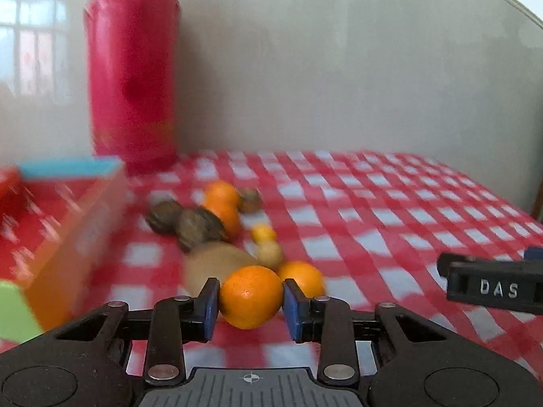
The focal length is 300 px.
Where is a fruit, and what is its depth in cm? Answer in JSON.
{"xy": [250, 297], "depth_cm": 12.7}
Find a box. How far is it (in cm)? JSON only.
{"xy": [19, 239], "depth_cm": 25.6}
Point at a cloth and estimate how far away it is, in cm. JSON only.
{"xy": [372, 219], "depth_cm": 32.8}
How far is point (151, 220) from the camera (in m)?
0.28
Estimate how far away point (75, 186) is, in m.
0.33
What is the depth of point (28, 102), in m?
0.47
